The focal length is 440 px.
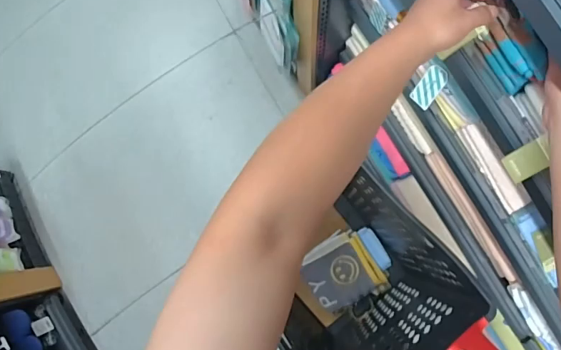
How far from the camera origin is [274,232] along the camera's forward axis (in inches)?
11.69

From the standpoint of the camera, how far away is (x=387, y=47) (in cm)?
36.3

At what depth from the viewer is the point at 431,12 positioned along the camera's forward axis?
39.2 cm

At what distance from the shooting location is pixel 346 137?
0.343 metres

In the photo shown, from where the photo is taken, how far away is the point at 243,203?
29.3cm

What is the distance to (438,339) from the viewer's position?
82.1cm

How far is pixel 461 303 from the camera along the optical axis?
891 millimetres

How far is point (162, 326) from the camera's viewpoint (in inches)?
9.92

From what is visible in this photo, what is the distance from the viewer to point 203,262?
10.72 inches
